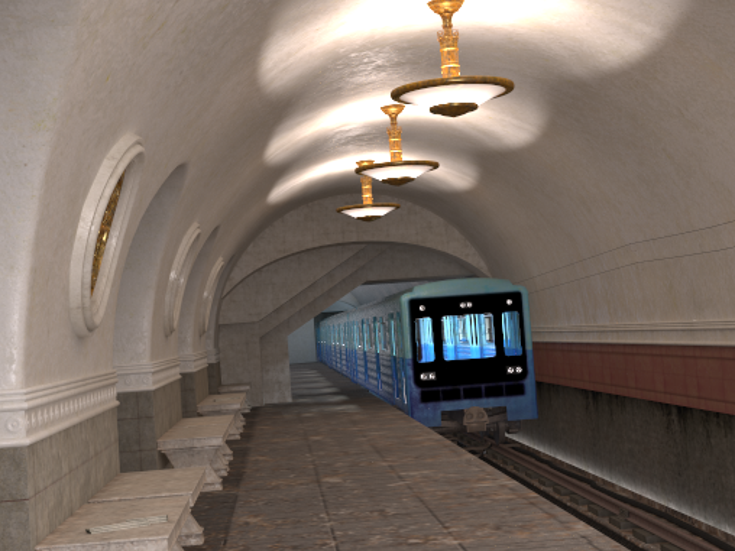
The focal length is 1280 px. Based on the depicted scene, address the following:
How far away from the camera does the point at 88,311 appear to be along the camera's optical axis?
7.29 metres

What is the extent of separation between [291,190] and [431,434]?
599cm

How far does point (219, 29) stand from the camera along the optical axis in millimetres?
7927

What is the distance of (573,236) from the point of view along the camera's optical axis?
17.5 metres

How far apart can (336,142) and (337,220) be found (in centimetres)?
739

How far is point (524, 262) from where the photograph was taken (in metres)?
21.3

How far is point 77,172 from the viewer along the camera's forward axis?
21.5 ft

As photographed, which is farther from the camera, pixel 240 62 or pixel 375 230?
pixel 375 230

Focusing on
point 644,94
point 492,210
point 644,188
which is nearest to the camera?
point 644,94

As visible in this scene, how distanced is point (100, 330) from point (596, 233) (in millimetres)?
9148

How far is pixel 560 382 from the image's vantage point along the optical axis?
20327mm

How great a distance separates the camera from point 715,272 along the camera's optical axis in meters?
12.6

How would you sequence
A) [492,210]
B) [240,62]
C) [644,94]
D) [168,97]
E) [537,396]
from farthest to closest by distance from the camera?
[537,396]
[492,210]
[644,94]
[240,62]
[168,97]

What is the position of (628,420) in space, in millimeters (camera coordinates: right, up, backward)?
(3429, -1896, -16863)

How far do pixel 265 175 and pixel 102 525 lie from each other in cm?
1059

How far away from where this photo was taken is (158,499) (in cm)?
741

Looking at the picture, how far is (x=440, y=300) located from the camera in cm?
2134

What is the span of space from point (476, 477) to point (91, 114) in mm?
6239

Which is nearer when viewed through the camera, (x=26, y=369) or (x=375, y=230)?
(x=26, y=369)

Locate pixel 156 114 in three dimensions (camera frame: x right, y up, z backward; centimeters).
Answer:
(-132, 101, -806)

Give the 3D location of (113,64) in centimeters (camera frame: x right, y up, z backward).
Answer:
(-124, 103, -624)

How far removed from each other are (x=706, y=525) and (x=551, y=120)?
4.68m

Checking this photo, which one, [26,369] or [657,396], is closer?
[26,369]
